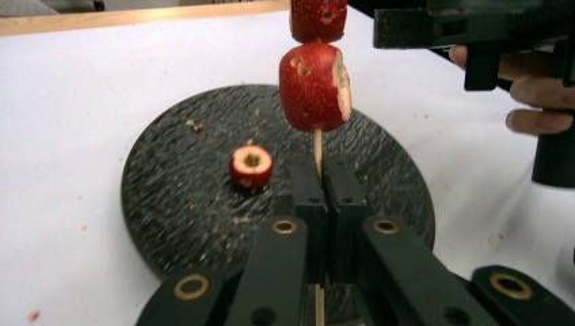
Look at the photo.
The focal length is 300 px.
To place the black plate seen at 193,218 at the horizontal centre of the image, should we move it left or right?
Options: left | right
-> right
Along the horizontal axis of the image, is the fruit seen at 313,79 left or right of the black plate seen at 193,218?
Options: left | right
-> right
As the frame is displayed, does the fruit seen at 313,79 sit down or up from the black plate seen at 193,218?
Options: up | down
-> up
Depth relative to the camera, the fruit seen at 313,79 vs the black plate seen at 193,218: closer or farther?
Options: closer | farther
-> closer
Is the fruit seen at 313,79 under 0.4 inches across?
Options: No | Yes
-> No
